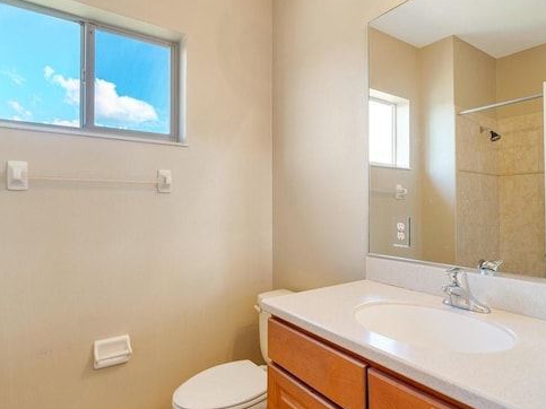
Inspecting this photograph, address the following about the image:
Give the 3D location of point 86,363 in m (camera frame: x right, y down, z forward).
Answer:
(-0.90, 0.77, 1.57)

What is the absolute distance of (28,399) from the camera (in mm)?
1457

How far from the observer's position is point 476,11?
1.14 m

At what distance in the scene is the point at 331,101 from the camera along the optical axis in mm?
1688

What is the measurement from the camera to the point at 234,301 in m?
1.99

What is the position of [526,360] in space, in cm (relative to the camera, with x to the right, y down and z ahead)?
(54, 33, 65)

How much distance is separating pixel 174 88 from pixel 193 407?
1666 millimetres

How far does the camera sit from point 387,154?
1.43 metres

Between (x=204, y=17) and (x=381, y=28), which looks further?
(x=204, y=17)

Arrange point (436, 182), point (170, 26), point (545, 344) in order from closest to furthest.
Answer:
point (545, 344) < point (436, 182) < point (170, 26)

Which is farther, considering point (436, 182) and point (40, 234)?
point (40, 234)

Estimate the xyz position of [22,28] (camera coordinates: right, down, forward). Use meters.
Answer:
(-1.21, -0.85, 1.63)

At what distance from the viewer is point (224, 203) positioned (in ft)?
6.45

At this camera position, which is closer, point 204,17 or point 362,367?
point 362,367

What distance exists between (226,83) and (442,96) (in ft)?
4.11

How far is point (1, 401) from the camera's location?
1412mm

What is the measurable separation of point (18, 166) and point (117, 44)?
86cm

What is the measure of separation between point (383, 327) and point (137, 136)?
1581mm

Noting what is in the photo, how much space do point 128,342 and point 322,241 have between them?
1126 mm

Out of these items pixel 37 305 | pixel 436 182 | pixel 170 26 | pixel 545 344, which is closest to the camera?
pixel 545 344

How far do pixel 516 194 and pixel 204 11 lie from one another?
186 centimetres

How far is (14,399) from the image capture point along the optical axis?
143cm

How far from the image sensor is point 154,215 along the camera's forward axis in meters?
1.75
